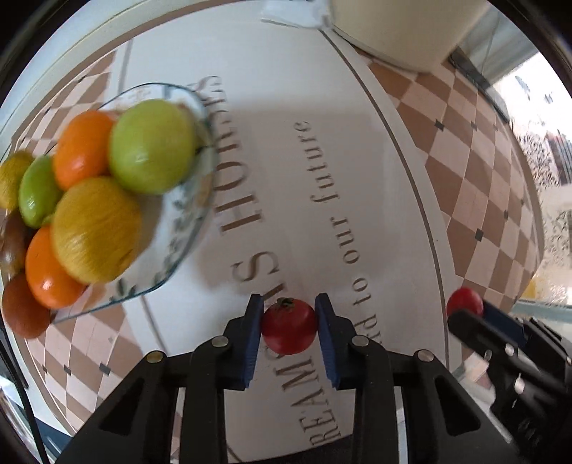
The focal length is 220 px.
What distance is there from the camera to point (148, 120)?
0.294 feet

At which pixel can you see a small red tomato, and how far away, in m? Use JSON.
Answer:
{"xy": [289, 331], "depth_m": 0.112}

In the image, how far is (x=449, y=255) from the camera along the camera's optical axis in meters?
0.165

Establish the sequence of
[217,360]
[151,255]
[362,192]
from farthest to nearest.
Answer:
[362,192] → [151,255] → [217,360]

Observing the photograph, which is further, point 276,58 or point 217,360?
point 276,58

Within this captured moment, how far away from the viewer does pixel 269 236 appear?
151 mm

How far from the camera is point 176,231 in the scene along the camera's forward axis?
0.435 ft

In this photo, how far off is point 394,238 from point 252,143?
0.133 m

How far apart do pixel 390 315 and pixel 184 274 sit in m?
0.161

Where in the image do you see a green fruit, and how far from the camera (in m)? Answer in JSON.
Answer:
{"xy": [152, 146], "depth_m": 0.092}

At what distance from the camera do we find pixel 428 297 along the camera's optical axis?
0.526 feet

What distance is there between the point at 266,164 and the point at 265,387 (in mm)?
172

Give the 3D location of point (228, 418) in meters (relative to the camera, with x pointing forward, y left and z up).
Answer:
(0.140, 0.052, -0.154)

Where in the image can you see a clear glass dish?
(186, 246)

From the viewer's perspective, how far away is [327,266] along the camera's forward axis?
154 mm

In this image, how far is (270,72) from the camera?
15.8 centimetres

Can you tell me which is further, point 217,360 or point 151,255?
point 151,255

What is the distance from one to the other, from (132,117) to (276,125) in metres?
0.108

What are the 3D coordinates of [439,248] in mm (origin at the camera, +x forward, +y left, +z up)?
(164, -138, -6)

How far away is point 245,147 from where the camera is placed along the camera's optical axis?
15.2cm
